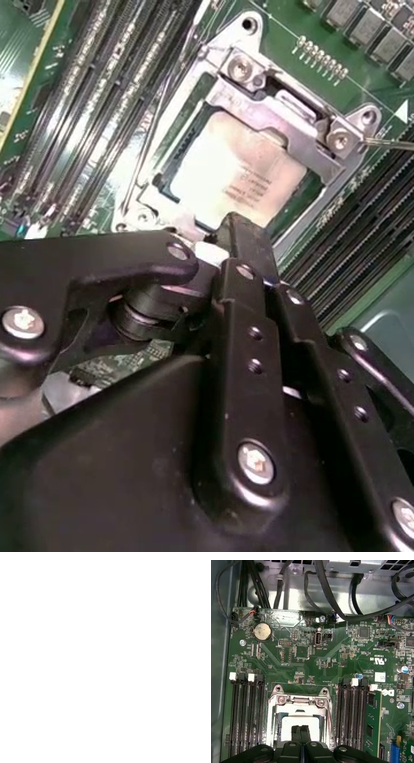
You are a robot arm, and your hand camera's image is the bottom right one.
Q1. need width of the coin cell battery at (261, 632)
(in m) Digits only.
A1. 0.022

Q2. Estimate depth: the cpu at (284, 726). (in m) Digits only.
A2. 0.190

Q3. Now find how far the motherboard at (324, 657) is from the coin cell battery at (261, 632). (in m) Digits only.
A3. 0.080

